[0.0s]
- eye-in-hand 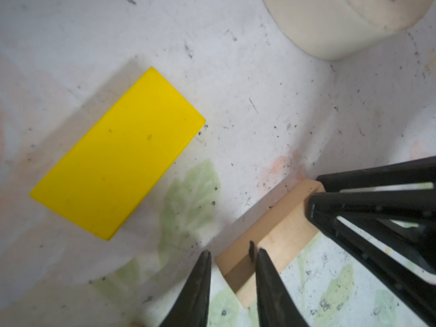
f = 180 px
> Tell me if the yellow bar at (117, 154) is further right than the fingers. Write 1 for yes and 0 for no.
0
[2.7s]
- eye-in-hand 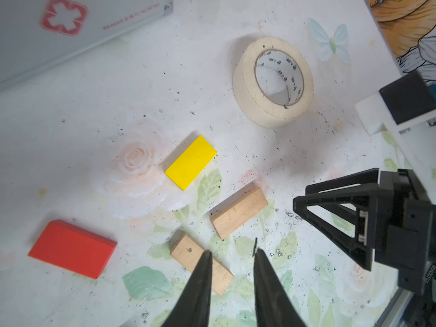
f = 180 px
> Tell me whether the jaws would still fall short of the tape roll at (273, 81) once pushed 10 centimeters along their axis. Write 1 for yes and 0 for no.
1
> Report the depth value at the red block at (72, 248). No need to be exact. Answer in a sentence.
From the viewpoint of this photo, the red block at (72, 248) is 17 centimeters away.
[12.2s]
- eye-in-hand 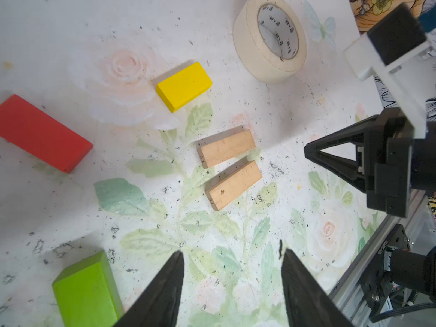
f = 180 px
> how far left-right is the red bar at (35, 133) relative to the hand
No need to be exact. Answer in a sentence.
With respect to the gripper tips, the lateral displacement of the red bar at (35, 133) is 16 centimeters left.
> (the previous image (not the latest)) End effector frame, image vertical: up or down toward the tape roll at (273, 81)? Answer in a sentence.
To be aimed dead at the tape roll at (273, 81), I should move in my camera view up.
